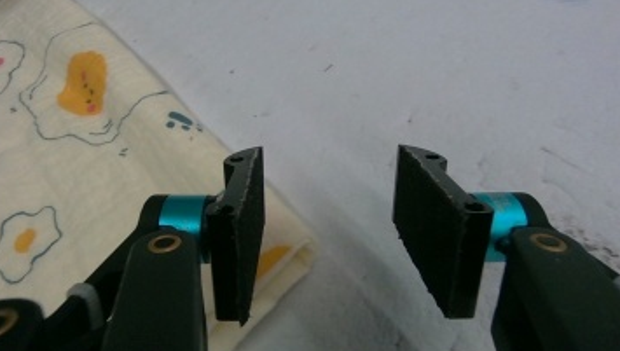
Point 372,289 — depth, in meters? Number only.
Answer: 0.113
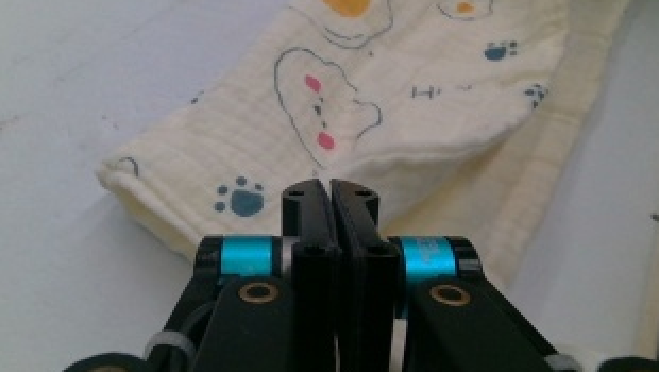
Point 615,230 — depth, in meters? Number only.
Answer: 0.168
